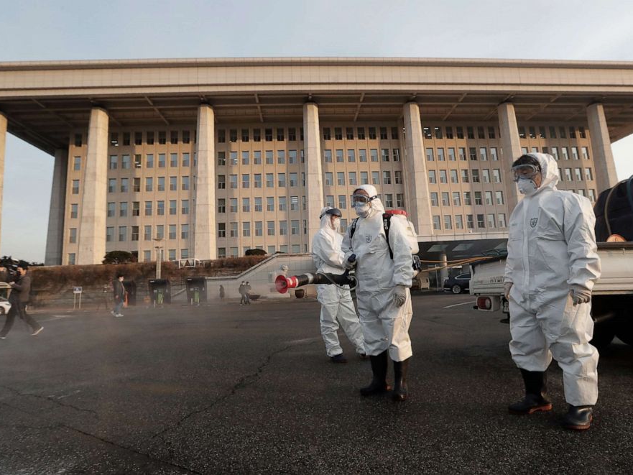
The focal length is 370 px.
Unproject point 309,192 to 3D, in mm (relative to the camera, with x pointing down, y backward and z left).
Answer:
(-4711, -38717, 802)

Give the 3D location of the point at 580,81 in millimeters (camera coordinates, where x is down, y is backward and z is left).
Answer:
(-16800, -40614, -28341)

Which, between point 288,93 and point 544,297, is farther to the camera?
point 288,93

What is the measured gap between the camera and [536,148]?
1908 inches

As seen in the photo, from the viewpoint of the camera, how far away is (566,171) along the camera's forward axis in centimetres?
4894

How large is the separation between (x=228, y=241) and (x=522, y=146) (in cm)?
4005

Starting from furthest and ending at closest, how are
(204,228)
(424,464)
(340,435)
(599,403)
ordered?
1. (204,228)
2. (599,403)
3. (340,435)
4. (424,464)

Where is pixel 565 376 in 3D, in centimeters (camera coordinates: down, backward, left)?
(103, -279, -185)

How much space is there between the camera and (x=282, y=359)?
5.25 m

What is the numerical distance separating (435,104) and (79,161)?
43943mm

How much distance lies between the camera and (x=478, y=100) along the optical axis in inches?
1682

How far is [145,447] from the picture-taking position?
2397 mm

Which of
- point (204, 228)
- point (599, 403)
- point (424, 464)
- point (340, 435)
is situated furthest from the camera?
point (204, 228)

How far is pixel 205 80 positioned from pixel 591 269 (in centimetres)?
4113

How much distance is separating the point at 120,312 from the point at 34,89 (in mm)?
33495

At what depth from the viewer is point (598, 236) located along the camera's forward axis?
560 centimetres

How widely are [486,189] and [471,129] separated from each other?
831 cm

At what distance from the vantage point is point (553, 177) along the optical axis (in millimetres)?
3249

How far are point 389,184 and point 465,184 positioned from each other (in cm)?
978

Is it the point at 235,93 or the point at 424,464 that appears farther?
the point at 235,93

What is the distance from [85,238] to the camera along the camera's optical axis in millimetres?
35894

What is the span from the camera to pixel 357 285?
12.8ft
